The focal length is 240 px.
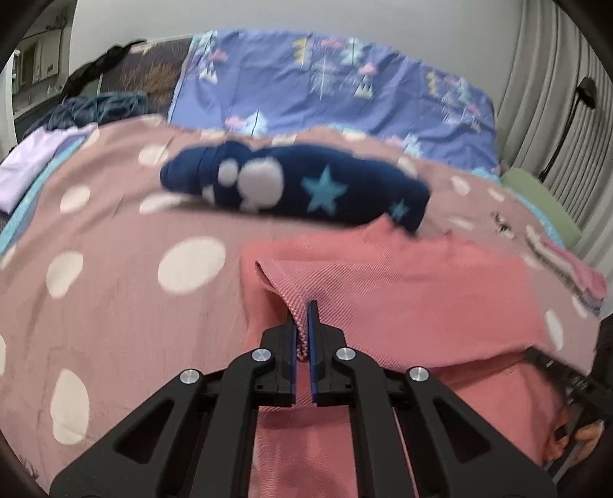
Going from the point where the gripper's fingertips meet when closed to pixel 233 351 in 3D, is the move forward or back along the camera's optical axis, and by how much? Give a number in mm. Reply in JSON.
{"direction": "forward", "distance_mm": 25}

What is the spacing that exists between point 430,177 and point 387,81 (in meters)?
0.52

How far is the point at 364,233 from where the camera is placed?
0.26m

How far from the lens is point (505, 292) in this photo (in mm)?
220

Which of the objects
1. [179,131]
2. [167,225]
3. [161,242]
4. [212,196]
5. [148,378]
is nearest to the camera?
[148,378]

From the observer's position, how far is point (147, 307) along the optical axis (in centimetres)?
16.6

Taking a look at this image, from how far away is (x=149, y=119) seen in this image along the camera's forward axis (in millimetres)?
449

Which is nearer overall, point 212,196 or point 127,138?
point 212,196

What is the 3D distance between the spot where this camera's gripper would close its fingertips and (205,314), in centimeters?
9.2

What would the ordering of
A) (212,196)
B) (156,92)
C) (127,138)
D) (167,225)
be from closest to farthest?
(167,225) < (212,196) < (127,138) < (156,92)

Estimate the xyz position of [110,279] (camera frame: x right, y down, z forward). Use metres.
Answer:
(-0.198, 0.032, 0.178)

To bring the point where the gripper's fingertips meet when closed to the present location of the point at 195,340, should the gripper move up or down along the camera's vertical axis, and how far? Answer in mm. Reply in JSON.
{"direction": "down", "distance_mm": 35}

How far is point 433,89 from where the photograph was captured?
75.1cm

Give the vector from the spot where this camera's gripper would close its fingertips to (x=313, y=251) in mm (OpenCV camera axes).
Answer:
(9, -32, 104)

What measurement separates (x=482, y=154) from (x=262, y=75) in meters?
1.02

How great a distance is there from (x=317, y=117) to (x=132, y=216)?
0.70m

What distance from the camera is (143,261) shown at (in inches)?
7.89

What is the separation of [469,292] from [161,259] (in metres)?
0.33

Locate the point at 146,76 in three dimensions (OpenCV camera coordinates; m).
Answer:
(-0.648, -0.702, 0.601)

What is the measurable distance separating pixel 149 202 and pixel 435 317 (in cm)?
40.5

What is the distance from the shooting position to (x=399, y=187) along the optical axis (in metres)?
0.26

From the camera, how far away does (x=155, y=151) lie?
0.41 m

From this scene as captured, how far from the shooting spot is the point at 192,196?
30.3 centimetres

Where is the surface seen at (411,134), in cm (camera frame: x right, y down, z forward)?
(42.8, -46.1, 80.3)

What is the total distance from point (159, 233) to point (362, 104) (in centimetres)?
83.4

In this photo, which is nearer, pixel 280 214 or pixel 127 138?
pixel 280 214

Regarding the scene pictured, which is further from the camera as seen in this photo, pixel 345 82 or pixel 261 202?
pixel 345 82
